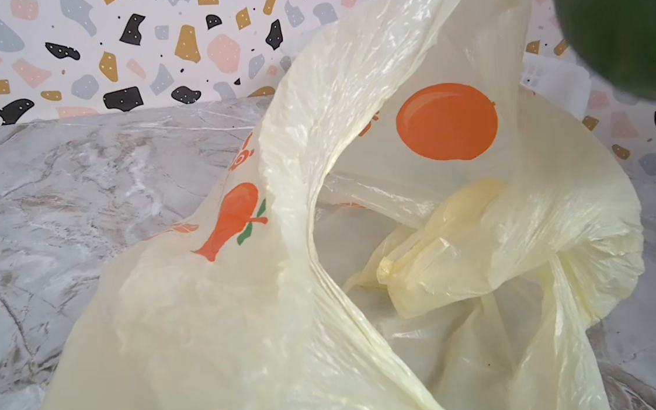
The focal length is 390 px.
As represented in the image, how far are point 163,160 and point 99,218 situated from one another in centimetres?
11.9

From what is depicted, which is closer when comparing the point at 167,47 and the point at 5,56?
the point at 5,56

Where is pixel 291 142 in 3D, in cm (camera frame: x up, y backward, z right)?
(2.0, -14.0, -1.4)

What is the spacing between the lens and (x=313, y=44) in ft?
0.52

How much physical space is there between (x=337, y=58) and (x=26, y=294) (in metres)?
0.30

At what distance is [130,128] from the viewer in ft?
1.68

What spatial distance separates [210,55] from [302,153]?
55.3 centimetres

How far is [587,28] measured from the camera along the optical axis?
0.16 m

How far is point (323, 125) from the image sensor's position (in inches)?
5.89

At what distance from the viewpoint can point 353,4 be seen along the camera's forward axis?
0.72 m

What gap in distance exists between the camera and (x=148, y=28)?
21.55 inches

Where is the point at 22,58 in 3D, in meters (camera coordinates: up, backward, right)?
(0.186, -0.472, -0.412)

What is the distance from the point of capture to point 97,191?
39.6 centimetres

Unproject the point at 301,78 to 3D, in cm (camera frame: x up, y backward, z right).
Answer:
(4.4, -15.1, -1.1)

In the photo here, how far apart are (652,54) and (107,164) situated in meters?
0.47

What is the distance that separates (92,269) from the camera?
315 millimetres

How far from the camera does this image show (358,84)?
157 mm

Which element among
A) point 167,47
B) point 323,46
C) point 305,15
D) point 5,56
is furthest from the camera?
point 305,15

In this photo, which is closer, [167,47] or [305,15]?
[167,47]

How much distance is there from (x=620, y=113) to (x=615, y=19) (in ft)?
2.15

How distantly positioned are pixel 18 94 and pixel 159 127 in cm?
20.1

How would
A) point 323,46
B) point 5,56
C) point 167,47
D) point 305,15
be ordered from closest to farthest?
point 323,46 → point 5,56 → point 167,47 → point 305,15
